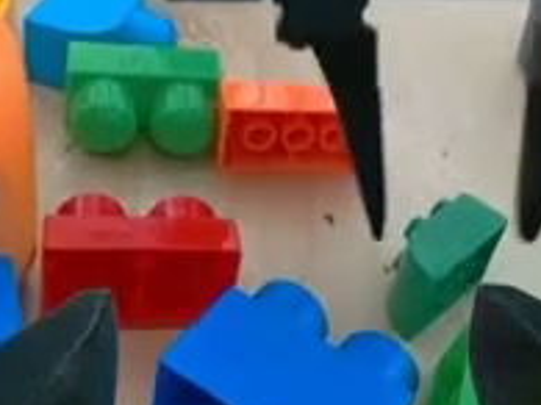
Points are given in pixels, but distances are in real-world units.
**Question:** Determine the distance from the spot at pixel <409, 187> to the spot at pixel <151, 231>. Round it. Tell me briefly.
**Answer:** 13 cm or so.

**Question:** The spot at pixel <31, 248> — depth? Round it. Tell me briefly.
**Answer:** 28 cm or so.

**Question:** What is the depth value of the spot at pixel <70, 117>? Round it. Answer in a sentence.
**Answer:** The depth is 36 cm.

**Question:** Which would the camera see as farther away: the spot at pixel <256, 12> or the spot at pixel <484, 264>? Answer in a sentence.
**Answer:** It's the spot at pixel <256, 12>.

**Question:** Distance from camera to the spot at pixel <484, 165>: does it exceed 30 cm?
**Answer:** Yes.

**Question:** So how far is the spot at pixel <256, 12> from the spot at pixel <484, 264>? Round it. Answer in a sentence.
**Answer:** They're about 21 cm apart.

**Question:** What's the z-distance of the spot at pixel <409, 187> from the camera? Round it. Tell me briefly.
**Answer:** About 38 cm from the camera.

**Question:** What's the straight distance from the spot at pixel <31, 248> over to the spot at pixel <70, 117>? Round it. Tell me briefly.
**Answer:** Straight line: 9 cm.

